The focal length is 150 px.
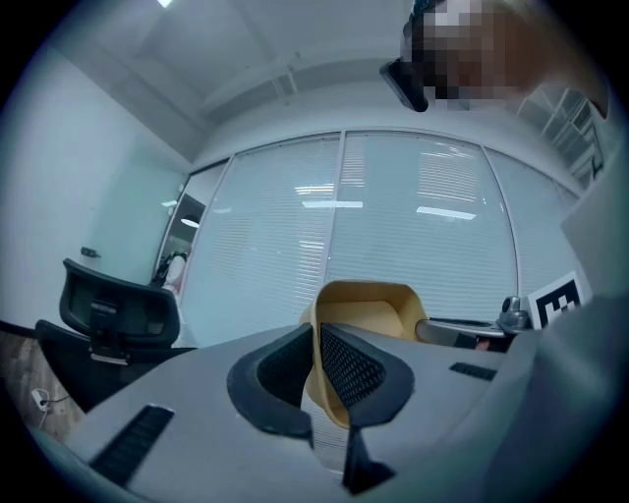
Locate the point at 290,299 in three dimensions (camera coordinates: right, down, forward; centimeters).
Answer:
(-12.6, 24.9, 70.2)

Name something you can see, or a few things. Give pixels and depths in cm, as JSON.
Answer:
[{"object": "container", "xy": [370, 305], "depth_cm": 16.0}]

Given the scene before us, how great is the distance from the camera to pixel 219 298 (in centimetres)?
81.5

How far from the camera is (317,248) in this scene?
738 mm

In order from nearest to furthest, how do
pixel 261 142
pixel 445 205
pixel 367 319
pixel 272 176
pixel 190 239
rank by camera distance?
pixel 367 319
pixel 445 205
pixel 272 176
pixel 261 142
pixel 190 239

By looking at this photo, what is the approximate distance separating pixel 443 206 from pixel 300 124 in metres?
1.300

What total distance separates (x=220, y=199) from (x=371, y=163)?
117.3cm

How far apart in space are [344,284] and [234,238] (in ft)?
3.168

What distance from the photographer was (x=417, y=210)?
65.7 centimetres

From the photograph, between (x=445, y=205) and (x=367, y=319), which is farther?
(x=445, y=205)

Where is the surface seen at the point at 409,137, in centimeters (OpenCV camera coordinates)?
(65.2, -78.2, 78.6)

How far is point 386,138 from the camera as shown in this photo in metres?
0.828

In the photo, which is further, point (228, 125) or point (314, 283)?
point (228, 125)

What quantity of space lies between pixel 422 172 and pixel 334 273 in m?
0.775

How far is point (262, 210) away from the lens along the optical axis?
36.04 inches

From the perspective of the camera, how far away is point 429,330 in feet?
0.424

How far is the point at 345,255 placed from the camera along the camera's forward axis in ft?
2.285

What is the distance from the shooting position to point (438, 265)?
1.857 feet
